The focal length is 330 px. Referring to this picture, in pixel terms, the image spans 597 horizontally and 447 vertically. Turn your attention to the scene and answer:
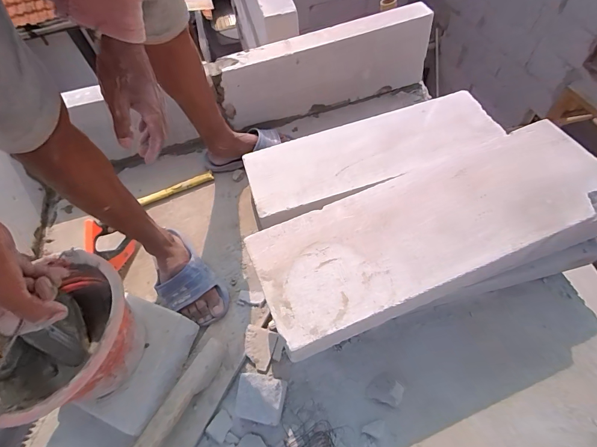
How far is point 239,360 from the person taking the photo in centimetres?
64.5

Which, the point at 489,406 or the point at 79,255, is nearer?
the point at 79,255

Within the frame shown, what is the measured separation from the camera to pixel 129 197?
0.589 m

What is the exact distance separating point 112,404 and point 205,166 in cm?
61.8

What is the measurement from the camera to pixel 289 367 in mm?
645

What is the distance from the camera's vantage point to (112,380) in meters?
0.526

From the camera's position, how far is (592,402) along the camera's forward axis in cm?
58.7

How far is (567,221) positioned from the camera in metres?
0.520

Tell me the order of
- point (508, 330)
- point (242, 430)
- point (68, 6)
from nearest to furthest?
point (68, 6), point (242, 430), point (508, 330)

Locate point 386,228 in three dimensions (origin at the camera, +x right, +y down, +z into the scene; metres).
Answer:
(0.141, 0.008, 0.542)

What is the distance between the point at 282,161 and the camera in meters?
0.799

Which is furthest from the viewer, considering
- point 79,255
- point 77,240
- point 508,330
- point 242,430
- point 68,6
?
point 77,240

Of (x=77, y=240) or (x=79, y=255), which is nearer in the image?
(x=79, y=255)

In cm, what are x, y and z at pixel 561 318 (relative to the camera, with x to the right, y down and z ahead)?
(51.7, 18.7, 66.1)

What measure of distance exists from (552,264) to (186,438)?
2.565ft

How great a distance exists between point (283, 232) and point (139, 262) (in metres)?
0.418

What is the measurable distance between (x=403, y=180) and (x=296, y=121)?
1.657 feet

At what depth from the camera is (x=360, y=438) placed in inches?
22.21

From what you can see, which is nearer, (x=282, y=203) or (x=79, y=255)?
(x=79, y=255)

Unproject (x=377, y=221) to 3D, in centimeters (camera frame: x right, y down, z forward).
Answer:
(12.9, -0.3, 54.7)

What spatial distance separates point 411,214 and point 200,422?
52.1 centimetres

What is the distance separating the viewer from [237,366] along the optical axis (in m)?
0.641

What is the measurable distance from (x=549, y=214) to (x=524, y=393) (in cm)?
33.0
